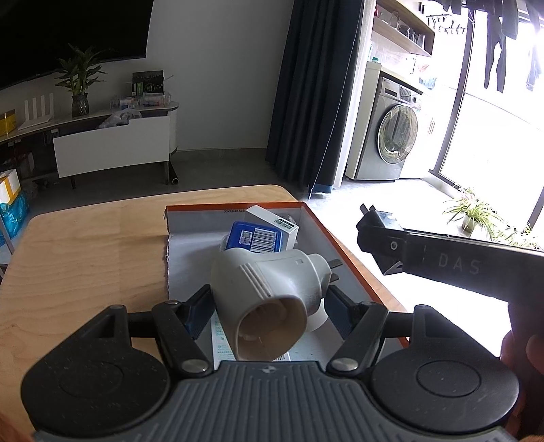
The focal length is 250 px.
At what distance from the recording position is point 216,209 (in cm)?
37.8

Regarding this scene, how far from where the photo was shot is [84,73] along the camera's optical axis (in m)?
0.82

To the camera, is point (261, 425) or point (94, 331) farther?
point (94, 331)

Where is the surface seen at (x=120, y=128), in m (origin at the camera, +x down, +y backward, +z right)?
(-0.463, -0.918, -0.670)

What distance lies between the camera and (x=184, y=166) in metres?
1.52

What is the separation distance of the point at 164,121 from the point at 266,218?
3.148 ft

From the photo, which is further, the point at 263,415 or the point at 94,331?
the point at 94,331

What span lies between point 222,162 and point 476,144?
2.32 m

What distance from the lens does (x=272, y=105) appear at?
62.68 inches

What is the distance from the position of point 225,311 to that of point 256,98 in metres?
1.69

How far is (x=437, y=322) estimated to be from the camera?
7.5cm

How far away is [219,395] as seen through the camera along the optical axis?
49mm

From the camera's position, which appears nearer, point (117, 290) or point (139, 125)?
point (117, 290)

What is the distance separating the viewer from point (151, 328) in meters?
0.09

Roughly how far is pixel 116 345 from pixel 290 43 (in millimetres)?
1700

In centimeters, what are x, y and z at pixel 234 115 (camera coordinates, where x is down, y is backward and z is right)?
(-78.1, -154.9, -24.0)

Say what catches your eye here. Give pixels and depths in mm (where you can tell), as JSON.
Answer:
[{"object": "white plug adapter", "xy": [269, 292], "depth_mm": 104}, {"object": "wooden table", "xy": [84, 244], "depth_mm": 321}, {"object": "orange-rimmed cardboard box", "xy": [348, 272], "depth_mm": 309}, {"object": "blue packet", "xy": [255, 235], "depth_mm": 274}, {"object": "white carton", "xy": [272, 220]}, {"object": "washing machine", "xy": [394, 142], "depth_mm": 1645}]

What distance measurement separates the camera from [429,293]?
3.150 ft
